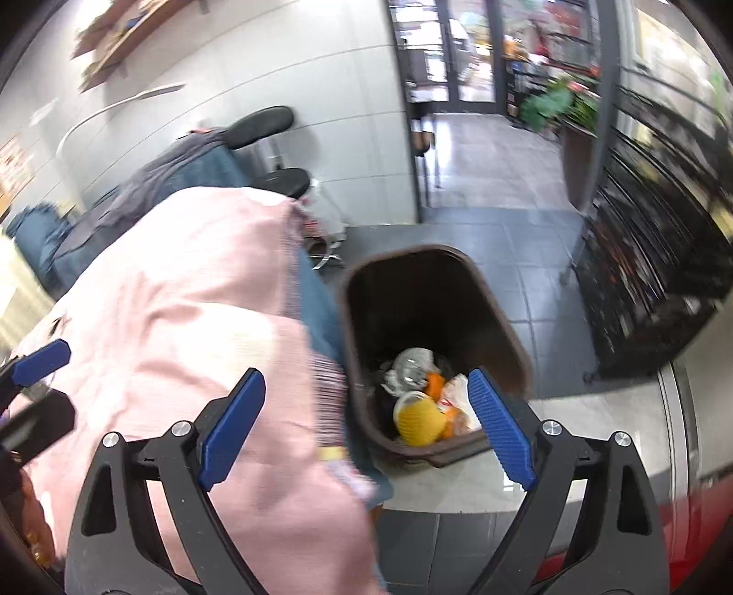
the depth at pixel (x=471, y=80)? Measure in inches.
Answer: 114.5 in.
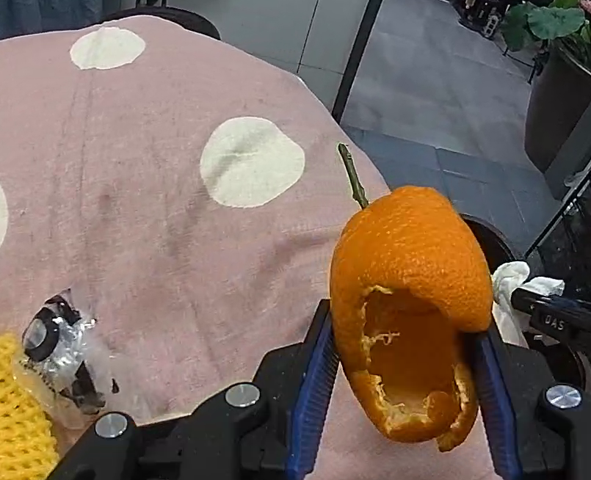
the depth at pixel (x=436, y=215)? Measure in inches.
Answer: 4.4 in.
